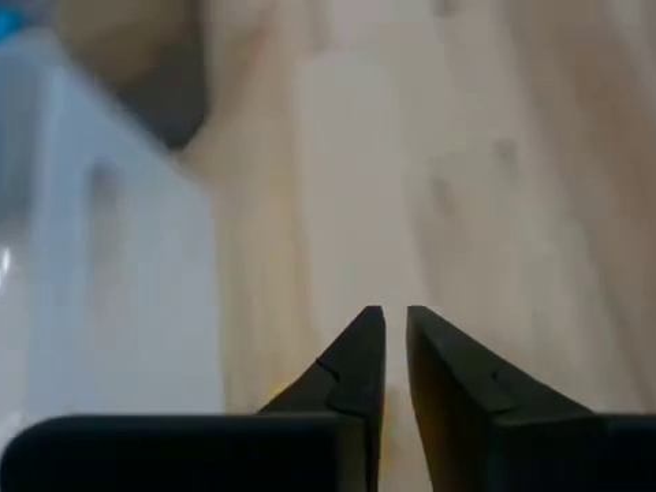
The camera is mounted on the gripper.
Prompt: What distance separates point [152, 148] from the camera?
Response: ~0.171 m

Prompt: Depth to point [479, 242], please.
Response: ~0.150 m

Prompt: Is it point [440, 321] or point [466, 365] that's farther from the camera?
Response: point [440, 321]

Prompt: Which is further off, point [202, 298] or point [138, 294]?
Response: point [202, 298]

